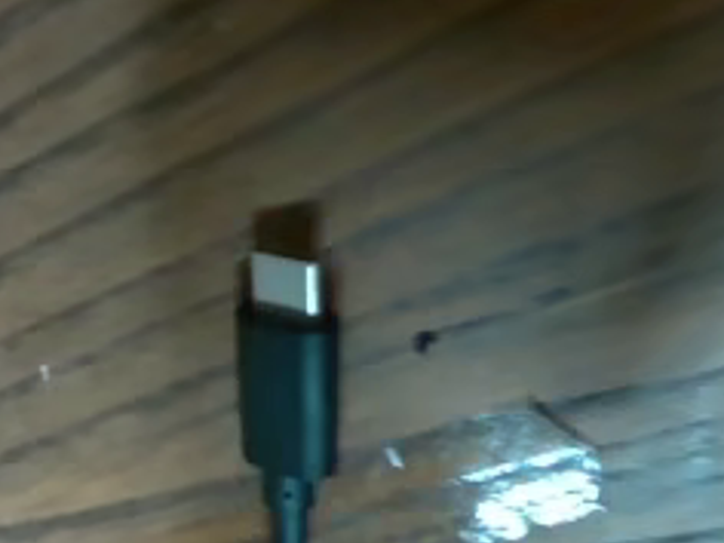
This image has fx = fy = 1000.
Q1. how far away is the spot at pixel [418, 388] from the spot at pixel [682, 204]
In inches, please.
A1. 1.4

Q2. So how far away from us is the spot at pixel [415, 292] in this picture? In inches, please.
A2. 4.4

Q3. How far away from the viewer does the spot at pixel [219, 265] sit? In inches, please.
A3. 4.5

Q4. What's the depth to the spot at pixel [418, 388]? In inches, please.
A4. 4.6

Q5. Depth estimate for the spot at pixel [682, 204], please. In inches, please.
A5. 4.0

